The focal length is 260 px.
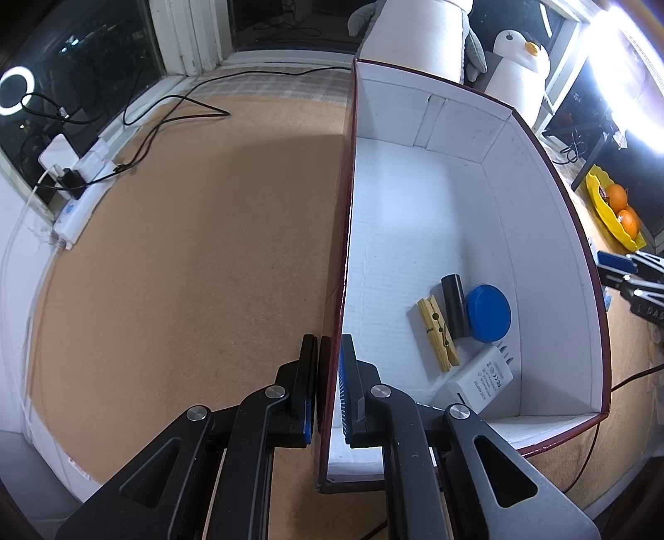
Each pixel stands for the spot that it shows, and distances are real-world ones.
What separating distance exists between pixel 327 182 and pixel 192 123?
0.24 meters

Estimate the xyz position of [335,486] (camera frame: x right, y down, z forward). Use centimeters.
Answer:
(0.3, 8.2, 7.5)

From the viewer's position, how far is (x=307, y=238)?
214mm

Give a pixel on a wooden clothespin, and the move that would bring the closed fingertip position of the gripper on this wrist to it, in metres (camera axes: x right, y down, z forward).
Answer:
(438, 332), offset (0.085, 0.008, 0.047)

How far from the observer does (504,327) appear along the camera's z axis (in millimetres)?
177

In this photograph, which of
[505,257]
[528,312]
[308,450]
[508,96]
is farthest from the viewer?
[508,96]

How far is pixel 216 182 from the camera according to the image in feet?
0.78

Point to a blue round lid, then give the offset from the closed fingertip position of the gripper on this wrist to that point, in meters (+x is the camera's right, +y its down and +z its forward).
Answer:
(489, 308), offset (0.137, -0.008, 0.052)

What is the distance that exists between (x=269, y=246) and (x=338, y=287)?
0.426 feet

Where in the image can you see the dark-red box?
[347, 233]

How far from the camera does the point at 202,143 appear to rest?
26.3cm

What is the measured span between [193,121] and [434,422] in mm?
420

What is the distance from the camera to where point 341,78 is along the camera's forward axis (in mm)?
354

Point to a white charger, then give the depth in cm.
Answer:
[482, 380], 15.1 cm

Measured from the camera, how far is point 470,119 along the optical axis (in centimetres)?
21.9

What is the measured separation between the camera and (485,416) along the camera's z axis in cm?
16.0

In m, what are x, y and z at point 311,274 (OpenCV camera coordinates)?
(-0.012, -0.001, 0.201)

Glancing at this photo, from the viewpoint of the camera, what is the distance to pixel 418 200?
0.24 meters

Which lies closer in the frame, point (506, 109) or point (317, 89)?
point (506, 109)

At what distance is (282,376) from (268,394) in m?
0.02

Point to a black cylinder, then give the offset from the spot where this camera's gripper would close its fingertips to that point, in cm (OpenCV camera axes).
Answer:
(455, 305), offset (10.3, -1.1, 5.3)
